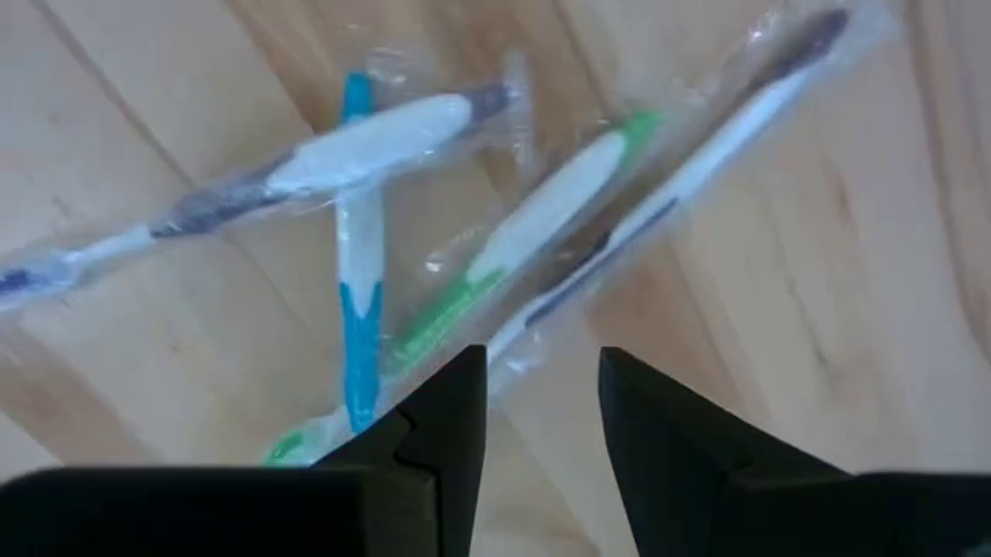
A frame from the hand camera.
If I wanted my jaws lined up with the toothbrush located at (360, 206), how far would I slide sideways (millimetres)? Left 50 millimeters.
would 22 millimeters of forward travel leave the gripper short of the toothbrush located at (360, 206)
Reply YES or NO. YES.
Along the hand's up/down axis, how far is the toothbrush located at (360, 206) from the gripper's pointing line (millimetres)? Up 24 millimeters.
